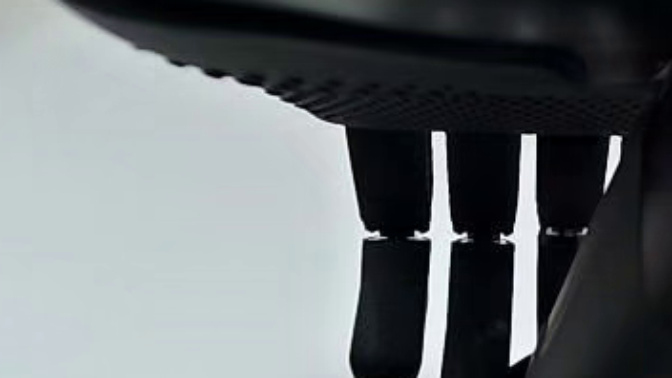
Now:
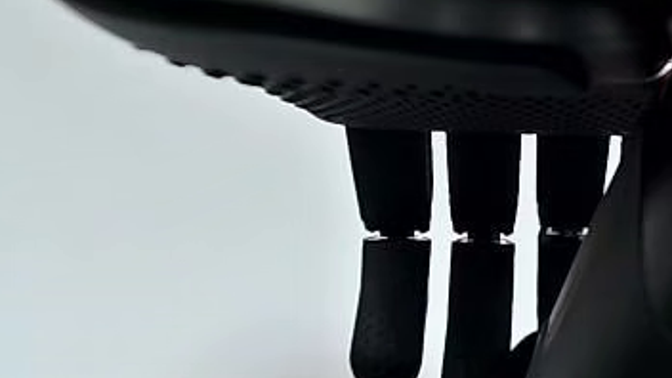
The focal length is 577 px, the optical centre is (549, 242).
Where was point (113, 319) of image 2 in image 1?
hidden
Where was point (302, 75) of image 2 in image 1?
on the gripper
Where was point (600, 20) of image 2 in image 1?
on the gripper
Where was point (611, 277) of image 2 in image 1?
on the gripper
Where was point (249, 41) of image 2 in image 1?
on the gripper
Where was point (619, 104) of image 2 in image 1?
on the gripper
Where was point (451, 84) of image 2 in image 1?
on the gripper
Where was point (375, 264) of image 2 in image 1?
on the gripper
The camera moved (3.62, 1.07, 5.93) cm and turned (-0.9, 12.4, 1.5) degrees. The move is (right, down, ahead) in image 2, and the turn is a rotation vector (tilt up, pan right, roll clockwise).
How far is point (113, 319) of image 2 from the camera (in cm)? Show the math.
Match in image 1: hidden, so can't triangulate
Depth by eye: about 37.5 cm
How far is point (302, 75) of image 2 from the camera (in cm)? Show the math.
Match in image 1: it moves with the camera, so can't triangulate
Depth by eye: about 7.1 cm
